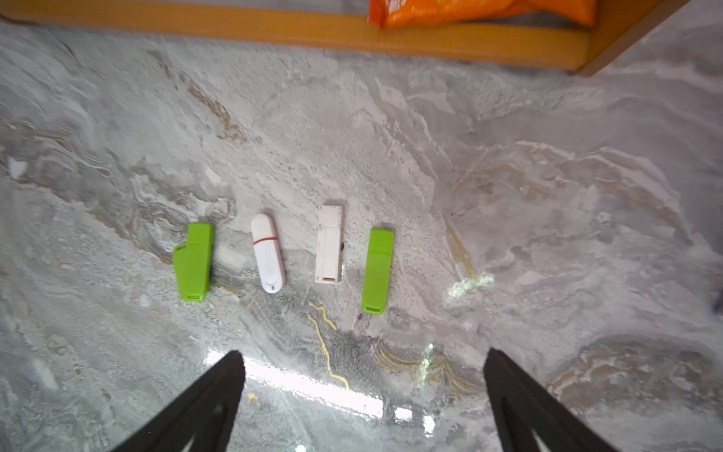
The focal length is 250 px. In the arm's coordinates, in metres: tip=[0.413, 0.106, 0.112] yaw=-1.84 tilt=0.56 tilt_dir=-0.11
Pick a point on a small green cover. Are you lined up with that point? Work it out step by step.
Small green cover: pixel (377, 270)
Spot straight below the gripper: (375, 308)
Offset right in the picture: about 0.002 m
Offset up in the picture: about 0.026 m
Picture right, in the arm's axes = (cos(yaw), sin(yaw)) = (cos(-1.84), sin(-1.84)) = (-0.266, -0.964)
Picture up, in the arm's axes = (-sin(yaw), cos(yaw)) = (0.964, -0.266)
Move = offset right * picture right + offset up * picture up = 0.002 * (-0.266, -0.964) + 0.026 * (0.964, -0.266) = (0.025, -0.009) m
Target = tip + move = (0.413, 0.106) + (0.025, -0.009) = (0.438, 0.097) m
Distance to move = sqrt(0.025^2 + (-0.009)^2) = 0.027 m
Lined up (within 0.02 m)? 0.027 >= 0.02, so no
